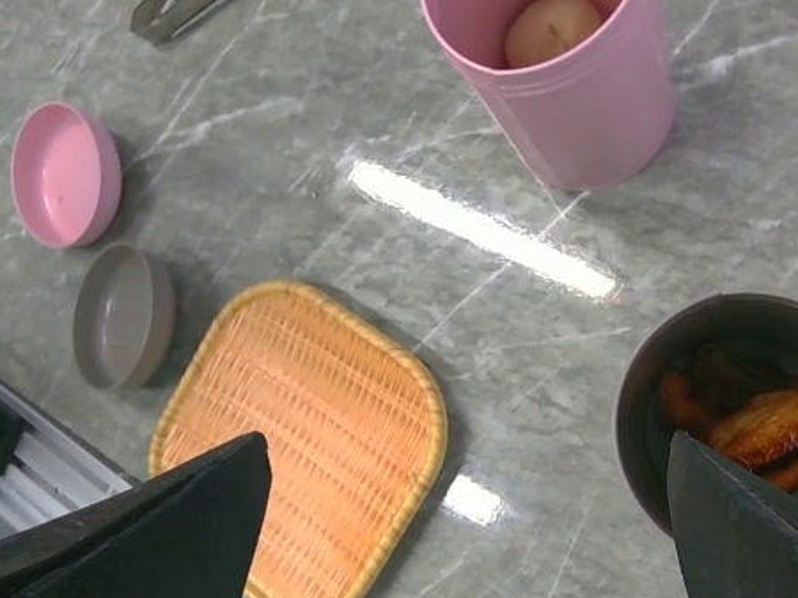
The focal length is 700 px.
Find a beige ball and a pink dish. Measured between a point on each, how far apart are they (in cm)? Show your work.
Beige ball: at (564, 18), depth ~ 39.1 cm
Pink dish: at (62, 164), depth ~ 57.1 cm
Difference in the image plane ~ 39.6 cm
Depth difference = 57.1 - 39.1 = 18.0 cm
Straight-line distance = sqrt(difference in the image plane**2 + depth difference**2) = sqrt(39.6**2 + 18.0**2) = 43.5 cm
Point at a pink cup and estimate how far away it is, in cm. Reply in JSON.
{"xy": [584, 116], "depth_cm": 34.2}
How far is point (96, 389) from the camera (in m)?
0.54
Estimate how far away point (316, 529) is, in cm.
46.7
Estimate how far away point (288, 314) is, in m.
0.48
